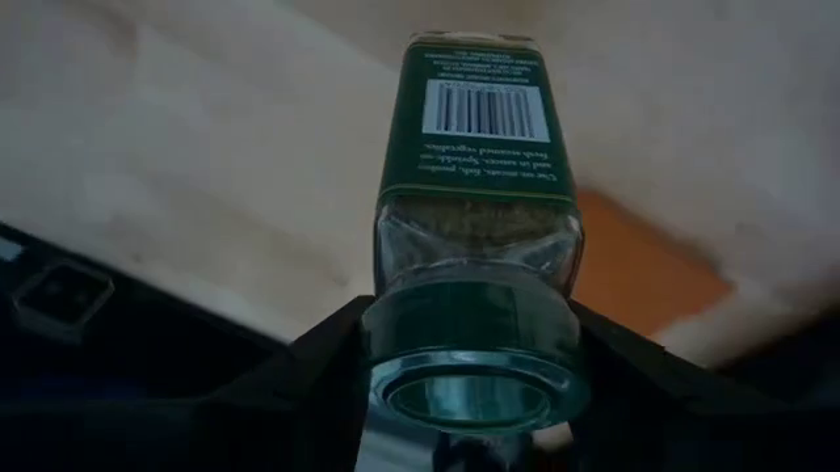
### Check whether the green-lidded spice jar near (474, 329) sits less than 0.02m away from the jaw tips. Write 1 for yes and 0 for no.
0

